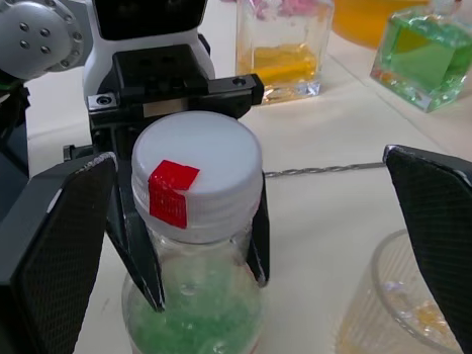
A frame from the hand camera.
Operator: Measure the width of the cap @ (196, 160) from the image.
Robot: Side to side, the width of the cap @ (196, 160) is about 3.3 centimetres.
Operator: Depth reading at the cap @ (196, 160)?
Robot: From the lens, the cap @ (196, 160) is about 10.1 centimetres away.
